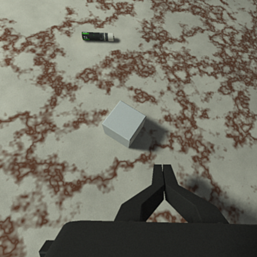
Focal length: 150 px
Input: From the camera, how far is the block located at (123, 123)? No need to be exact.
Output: around 16 centimeters
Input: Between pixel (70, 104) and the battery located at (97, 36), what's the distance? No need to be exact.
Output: around 11 centimeters
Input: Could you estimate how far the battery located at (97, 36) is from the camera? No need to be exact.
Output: around 23 centimeters
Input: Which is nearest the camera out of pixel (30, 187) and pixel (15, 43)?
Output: pixel (30, 187)
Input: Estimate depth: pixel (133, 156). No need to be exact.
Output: around 18 centimeters
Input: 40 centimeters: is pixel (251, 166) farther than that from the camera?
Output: no
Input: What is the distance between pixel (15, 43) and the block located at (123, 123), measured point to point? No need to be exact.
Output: around 20 centimeters
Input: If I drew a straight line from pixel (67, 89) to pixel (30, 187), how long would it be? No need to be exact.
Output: around 12 centimeters
